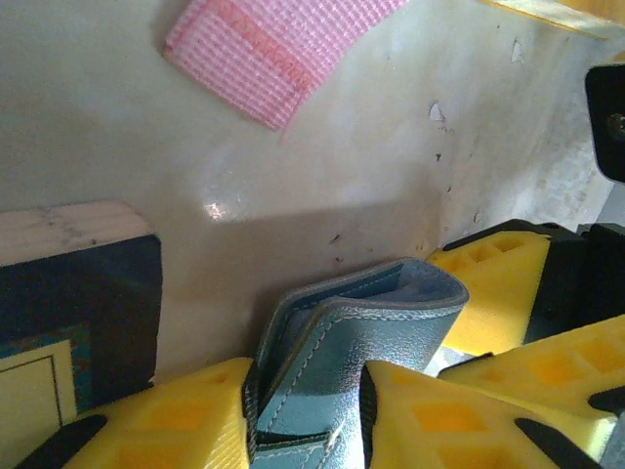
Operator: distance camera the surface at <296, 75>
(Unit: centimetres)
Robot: 7.6 cm, roughly.
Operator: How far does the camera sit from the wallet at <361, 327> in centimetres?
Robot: Somewhere near 9.5 cm.
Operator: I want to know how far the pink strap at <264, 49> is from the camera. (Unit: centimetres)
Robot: Close to 6.8 cm.
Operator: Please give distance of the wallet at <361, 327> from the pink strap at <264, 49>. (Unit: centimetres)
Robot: approx 6.6 cm
